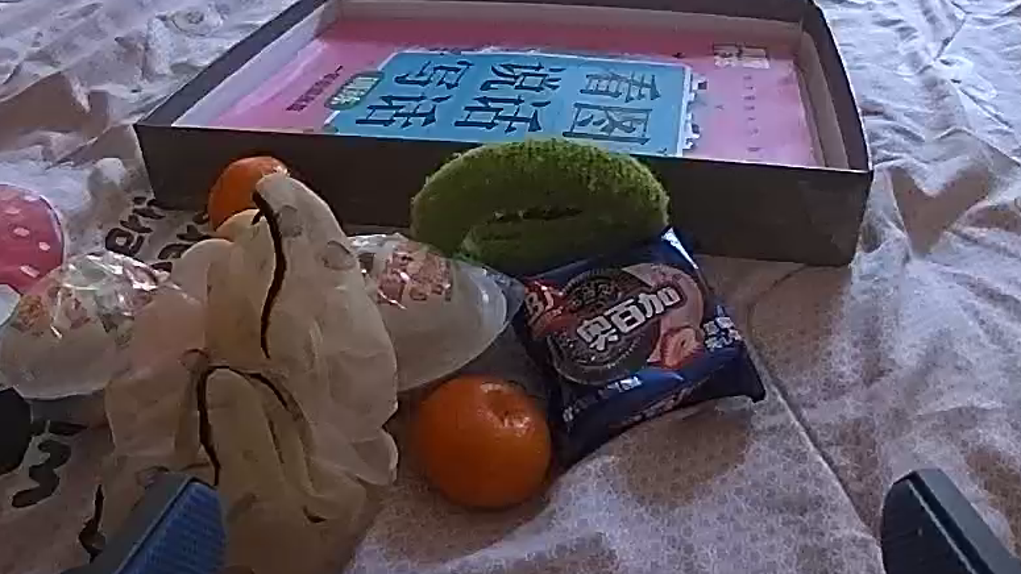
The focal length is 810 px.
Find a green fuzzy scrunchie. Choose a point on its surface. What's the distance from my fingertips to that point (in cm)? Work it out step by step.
Where the fingertips would meet: at (564, 470), depth ≈ 12.9 cm
Green fuzzy scrunchie: at (542, 190), depth ≈ 23.6 cm
Ahead = object depth - fingertip depth = 23.6 - 12.9 = 10.7 cm
Right of the fingertips ≈ -0.6 cm
Down from the fingertips ≈ -5.3 cm
Total distance = √(ahead² + right² + down²) = √(10.7² + (-0.6)² + (-5.3)²) = 12.0 cm
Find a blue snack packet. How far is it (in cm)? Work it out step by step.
Position in the image: (634, 341)
Edges: (541, 375), (727, 308)
Apparent size = √((727 - 541)² + (375 - 308)²) = 198 px
Real size ≈ 5.8 cm
Distance from the camera = focal length · real size / apparent size = 810 · 5.8 / 198 = 23.7 cm
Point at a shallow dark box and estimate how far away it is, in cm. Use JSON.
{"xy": [838, 223], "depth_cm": 28.1}
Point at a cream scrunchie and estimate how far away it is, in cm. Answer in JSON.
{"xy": [291, 341], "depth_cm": 17.6}
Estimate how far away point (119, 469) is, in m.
0.188
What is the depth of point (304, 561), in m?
0.175
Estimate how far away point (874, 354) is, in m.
0.239
